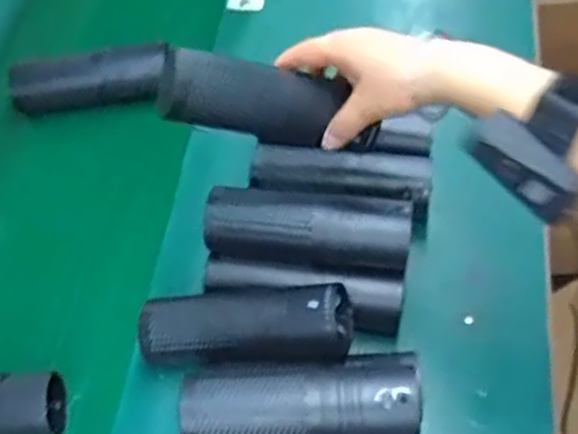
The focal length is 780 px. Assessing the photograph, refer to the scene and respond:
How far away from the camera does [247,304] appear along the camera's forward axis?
613 mm

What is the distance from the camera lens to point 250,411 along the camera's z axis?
0.534 metres

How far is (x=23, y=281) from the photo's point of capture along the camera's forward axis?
3.201ft

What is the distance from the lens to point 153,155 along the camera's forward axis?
3.116ft

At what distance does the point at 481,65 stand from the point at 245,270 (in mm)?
254

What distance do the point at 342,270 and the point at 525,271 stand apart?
0.194 metres

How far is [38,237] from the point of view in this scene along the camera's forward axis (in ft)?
3.222

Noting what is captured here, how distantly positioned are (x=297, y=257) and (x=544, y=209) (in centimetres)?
23.3

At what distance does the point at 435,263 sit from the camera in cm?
70.5

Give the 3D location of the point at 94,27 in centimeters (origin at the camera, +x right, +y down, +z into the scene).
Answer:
(-23.7, -23.2, 94.8)

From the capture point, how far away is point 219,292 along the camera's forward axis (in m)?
0.643

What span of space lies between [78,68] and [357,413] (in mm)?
469

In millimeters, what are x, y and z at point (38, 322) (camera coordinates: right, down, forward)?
(-311, 131, 969)

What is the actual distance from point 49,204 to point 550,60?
0.906 meters

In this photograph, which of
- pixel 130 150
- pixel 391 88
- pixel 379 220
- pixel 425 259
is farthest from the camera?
pixel 130 150

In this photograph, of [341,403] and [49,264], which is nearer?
[341,403]

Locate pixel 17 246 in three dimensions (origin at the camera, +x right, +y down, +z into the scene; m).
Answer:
(-0.340, 0.037, 0.979)

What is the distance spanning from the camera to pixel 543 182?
0.431 metres

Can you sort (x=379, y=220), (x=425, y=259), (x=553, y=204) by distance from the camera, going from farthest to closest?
(x=425, y=259) → (x=379, y=220) → (x=553, y=204)

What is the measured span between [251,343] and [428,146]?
246mm

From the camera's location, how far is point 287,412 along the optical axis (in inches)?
20.89

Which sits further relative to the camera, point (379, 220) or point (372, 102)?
point (379, 220)

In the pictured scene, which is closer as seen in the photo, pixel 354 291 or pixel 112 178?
pixel 354 291
